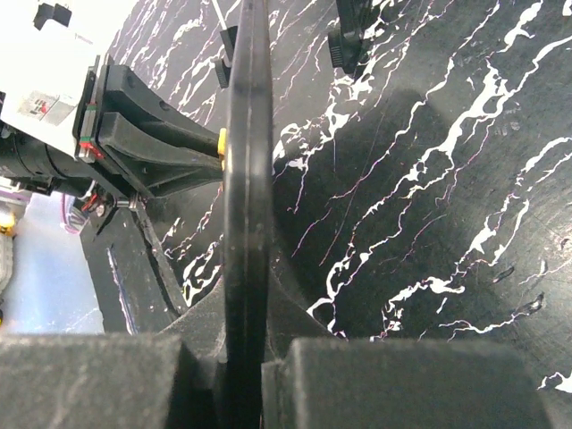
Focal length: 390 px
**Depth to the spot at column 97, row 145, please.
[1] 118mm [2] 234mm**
[2]

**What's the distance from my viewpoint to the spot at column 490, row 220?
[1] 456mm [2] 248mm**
[2]

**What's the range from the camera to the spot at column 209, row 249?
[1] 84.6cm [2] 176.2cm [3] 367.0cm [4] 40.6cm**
[4]

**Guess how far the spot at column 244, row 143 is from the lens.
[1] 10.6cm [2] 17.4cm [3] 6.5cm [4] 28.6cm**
[3]

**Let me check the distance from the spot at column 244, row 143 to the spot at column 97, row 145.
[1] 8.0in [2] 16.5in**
[1]

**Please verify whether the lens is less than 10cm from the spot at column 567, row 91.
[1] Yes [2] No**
[2]

